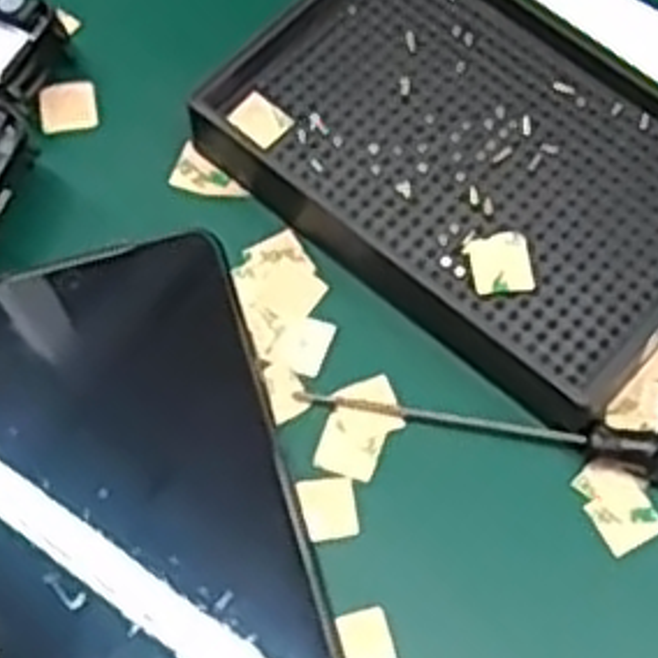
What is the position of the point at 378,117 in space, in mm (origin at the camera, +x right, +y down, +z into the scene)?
(14, -58, 368)

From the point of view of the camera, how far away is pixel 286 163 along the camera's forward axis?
1.199 ft

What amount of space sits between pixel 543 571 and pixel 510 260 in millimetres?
80

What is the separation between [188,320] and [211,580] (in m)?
0.067

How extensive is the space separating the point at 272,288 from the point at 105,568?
8.8 centimetres

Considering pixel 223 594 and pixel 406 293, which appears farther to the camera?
pixel 406 293

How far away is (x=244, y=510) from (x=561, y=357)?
3.46 inches

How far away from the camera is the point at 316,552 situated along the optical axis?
0.326m

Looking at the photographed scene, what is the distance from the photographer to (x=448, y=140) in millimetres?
364

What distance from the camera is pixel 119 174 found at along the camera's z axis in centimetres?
37.4

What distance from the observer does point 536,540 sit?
1.082ft

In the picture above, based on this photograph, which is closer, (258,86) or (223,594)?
(223,594)

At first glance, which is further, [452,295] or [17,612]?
[452,295]

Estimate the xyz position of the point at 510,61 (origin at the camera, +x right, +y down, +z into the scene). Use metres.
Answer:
(0.051, -0.075, 0.373)

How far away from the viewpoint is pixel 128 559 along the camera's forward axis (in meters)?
0.319

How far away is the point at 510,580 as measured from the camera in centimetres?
32.7

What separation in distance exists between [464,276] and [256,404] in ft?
0.207

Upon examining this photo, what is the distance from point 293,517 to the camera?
0.327 metres

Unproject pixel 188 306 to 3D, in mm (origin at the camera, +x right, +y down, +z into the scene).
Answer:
(-36, -6, 344)

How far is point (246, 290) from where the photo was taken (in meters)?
0.359

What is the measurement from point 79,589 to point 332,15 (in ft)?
0.573
